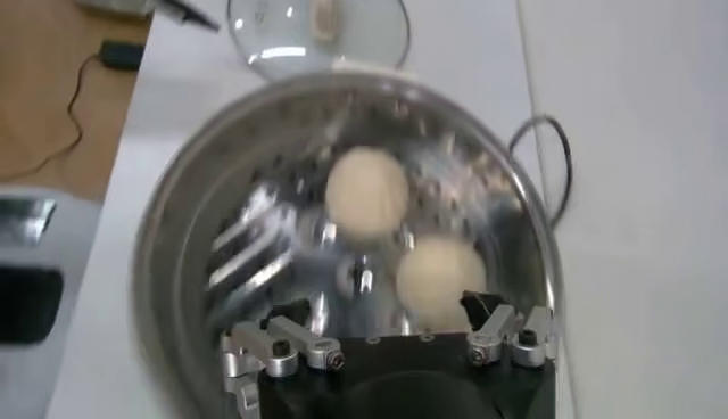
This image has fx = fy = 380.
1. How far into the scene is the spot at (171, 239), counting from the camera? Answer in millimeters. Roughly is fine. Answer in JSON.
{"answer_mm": 271}
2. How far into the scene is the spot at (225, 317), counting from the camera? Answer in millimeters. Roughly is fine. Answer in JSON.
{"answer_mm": 299}
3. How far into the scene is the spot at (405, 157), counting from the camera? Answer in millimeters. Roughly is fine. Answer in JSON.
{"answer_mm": 351}
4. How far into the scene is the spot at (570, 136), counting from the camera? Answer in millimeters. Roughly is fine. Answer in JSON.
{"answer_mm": 589}
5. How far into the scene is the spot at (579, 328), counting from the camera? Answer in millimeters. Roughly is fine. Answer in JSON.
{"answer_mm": 496}
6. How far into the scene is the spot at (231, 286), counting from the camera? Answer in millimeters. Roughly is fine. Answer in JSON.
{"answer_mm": 306}
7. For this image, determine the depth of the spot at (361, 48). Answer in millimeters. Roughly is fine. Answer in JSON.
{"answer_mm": 567}
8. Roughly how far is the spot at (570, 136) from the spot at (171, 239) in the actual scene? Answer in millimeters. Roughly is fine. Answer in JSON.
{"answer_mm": 581}
